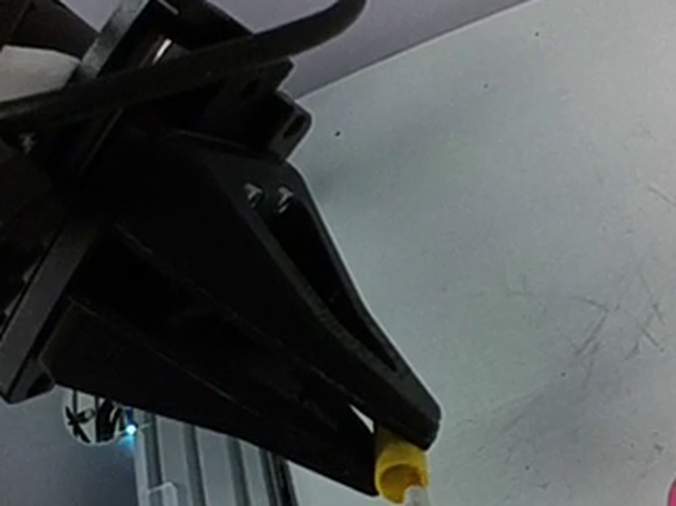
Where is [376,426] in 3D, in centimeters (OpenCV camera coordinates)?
(0.8, 3.7, 15.3)

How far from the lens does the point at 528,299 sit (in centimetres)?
43.9

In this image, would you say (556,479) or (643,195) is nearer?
(556,479)

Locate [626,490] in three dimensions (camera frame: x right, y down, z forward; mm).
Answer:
(148, 121, 341)

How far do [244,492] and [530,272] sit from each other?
0.225 metres

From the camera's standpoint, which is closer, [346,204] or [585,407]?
[585,407]

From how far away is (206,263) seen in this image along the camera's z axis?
5.45 inches

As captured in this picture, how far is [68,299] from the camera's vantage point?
5.55 inches

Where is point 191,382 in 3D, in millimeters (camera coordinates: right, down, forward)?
(-30, 25, 144)

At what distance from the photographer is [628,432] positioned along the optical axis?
14.15 inches

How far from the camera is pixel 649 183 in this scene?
18.13 inches

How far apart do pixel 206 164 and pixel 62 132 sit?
1.26 inches

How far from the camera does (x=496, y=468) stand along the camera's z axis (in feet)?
1.237

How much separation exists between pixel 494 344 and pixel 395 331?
67 millimetres

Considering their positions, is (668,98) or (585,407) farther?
(668,98)

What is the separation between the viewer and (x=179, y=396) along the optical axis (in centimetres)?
14.5

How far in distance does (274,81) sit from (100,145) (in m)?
0.054

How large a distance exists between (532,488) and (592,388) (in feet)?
0.219

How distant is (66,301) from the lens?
5.62 inches

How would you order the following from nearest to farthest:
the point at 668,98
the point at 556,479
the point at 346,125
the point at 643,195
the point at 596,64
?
1. the point at 556,479
2. the point at 643,195
3. the point at 668,98
4. the point at 596,64
5. the point at 346,125

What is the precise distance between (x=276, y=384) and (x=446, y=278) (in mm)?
336

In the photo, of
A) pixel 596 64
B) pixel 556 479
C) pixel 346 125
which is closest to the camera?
pixel 556 479

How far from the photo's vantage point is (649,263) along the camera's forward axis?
1.377 feet
